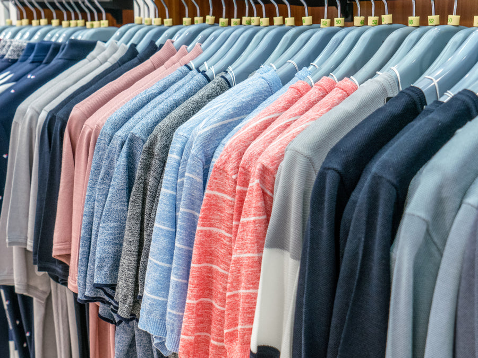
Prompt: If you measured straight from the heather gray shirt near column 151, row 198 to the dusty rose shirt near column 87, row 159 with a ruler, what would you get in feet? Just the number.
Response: 0.6

